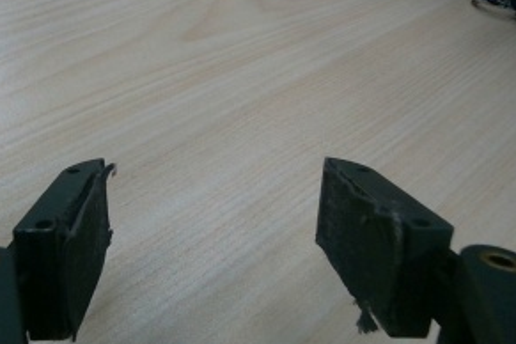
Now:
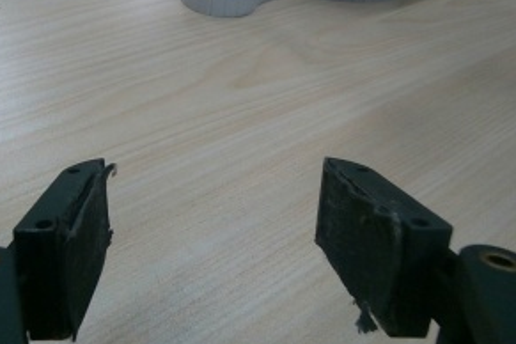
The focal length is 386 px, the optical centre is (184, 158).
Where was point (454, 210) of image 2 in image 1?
[416, 166]
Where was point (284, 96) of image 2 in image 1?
[238, 48]
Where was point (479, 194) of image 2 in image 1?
[441, 147]
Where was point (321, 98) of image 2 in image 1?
[279, 49]
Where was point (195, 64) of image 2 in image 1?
[140, 15]
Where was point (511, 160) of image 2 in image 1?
[473, 109]
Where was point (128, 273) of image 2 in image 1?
hidden
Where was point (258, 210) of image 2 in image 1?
[206, 177]
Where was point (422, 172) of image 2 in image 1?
[384, 127]
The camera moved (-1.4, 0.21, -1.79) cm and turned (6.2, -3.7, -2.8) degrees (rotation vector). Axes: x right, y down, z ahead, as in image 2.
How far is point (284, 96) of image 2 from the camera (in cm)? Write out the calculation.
In image 1: (238, 48)
Lens distortion: small
Corrected for the turn = (238, 48) rotated by (-6.2, 3.7, 2.8) degrees = (266, 94)
Shift in x = 266 − 284 = -18 px
Pixels from centre = 266 − 184 = 82 px
Depth = (focal length × move right − pixels from centre × move ahead) ÷ shift = (386 × (-1.4) − 82 × (-1.79)) ÷ (-18) = (-540.4 − (-146.78)) ÷ (-18) = -393.62 ÷ (-18) = 21.9 cm
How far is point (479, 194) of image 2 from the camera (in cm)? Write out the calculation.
In image 1: (441, 147)
Lens distortion: small
Corrected for the turn = (441, 147) rotated by (-6.2, 3.7, 2.8) degrees = (479, 203)
Shift in y = 203 − 194 = 9 px, too small to triangulate
Estimated depth ≈ 18.2 cm
